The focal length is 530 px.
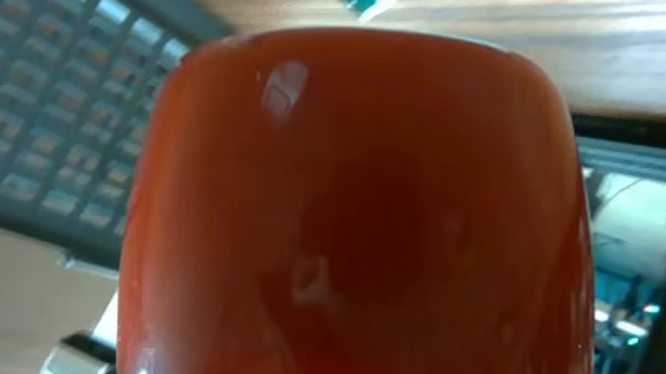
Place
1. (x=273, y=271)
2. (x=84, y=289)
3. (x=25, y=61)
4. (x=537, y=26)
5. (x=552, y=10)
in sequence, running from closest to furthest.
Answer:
(x=273, y=271), (x=552, y=10), (x=537, y=26), (x=25, y=61), (x=84, y=289)

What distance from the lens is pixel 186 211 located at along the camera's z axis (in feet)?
0.210

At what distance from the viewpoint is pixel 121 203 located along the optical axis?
20.40 inches

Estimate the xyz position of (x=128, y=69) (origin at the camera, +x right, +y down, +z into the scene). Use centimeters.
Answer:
(-19.5, -11.2, 50.5)

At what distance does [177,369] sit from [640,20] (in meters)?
0.259

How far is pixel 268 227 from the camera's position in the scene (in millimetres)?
62

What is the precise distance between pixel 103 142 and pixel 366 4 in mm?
311

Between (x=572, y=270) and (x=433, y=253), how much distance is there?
1.9 cm

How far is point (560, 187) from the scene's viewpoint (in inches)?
2.64

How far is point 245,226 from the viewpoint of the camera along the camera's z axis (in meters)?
0.062

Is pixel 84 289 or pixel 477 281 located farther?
pixel 84 289

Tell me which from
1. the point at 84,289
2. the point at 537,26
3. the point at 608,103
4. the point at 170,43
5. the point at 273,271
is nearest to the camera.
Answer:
the point at 273,271

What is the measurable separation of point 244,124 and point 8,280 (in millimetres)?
951

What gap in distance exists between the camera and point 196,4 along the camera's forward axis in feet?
1.770

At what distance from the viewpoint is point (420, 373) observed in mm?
60

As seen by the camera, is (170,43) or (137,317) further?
(170,43)

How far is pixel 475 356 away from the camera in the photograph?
0.200ft

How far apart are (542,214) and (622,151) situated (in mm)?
324

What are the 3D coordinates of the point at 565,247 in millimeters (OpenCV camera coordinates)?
(29, 8, 66)

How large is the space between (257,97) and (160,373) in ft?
0.113

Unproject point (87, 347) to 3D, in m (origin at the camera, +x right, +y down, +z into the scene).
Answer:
(-0.176, 0.115, 0.387)

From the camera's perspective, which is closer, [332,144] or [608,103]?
[332,144]

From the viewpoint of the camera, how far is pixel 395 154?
62 millimetres
